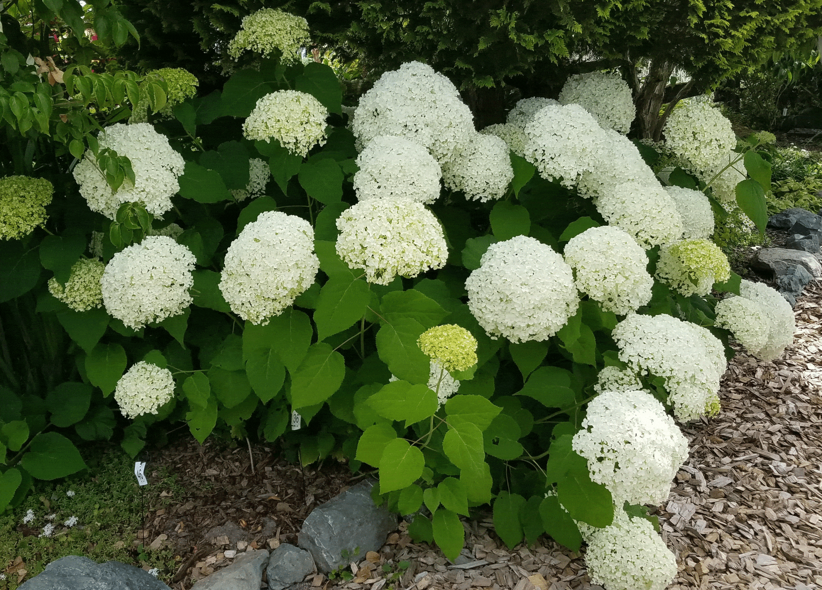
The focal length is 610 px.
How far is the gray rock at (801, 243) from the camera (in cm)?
593.8
